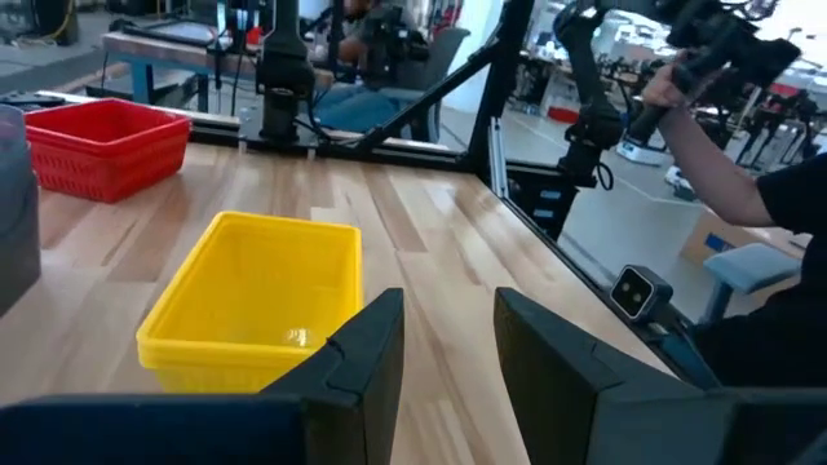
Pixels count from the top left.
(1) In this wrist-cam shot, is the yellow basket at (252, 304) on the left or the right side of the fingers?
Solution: left
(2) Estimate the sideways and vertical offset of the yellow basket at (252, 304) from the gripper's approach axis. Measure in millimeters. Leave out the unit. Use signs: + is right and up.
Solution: [-142, -110]
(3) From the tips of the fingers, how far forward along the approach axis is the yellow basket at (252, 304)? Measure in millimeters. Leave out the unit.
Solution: 199
